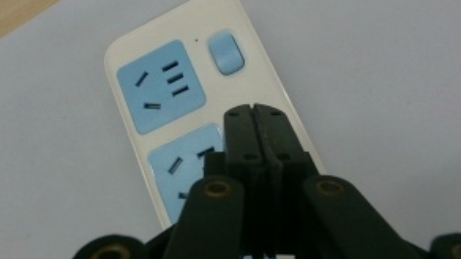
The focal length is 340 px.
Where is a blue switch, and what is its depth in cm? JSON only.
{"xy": [226, 52], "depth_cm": 15.1}
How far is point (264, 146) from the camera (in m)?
0.09
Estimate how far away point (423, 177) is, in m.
0.15
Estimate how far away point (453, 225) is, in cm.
14.6
